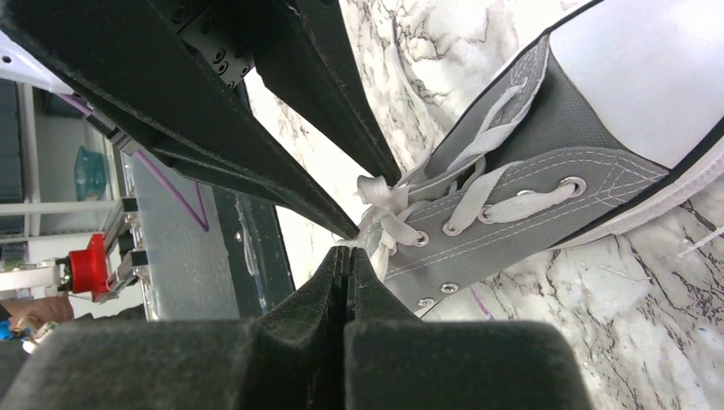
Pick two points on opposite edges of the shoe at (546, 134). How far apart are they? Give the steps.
Physical size ≈ 8.6 cm
Edge pixels: (503, 67), (611, 233)
Apparent size = √((611 − 503)² + (233 − 67)²) = 198 px
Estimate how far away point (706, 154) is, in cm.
11.9
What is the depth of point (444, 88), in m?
0.226
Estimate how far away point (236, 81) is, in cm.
15.5
